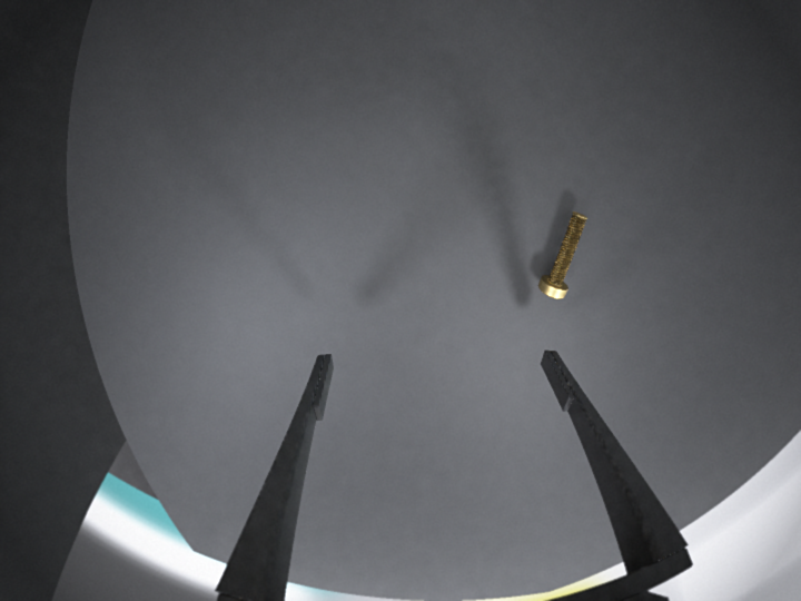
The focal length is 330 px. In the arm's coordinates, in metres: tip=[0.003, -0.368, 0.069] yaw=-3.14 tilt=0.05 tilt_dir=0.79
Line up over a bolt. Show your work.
Bolt: pixel (563, 259)
Spot straight below the gripper: (438, 329)
Gap right in the image ~ 0.043 m
Gap up in the image ~ 0.037 m
Image right, in the arm's axes = (cos(yaw), sin(yaw)) = (cos(-3.14), sin(-3.14)) = (-1.000, -0.002)
Image up, in the arm's axes = (-sin(yaw), cos(yaw)) = (0.002, -1.000)
Move = gap right * image right + gap up * image up = 0.043 * (-1.000, -0.002) + 0.037 * (0.002, -1.000) = (-0.043, -0.037) m
New position = tip + move = (0.003, -0.368) + (-0.043, -0.037) = (-0.040, -0.405) m
Length of the move = sqrt((-0.043)**2 + (-0.037)**2) = 0.057 m
Already lined up (within 0.02 m)? 0.057 >= 0.02, so no
